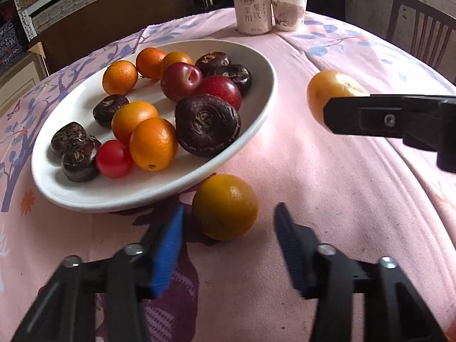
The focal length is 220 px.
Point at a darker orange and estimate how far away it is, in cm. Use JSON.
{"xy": [225, 207], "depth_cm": 10.6}
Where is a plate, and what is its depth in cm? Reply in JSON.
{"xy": [261, 120], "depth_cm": 13.4}
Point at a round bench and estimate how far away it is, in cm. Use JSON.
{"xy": [356, 169], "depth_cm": 14.3}
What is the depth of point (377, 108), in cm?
7.4
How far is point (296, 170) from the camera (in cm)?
15.2
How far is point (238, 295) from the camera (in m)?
0.102
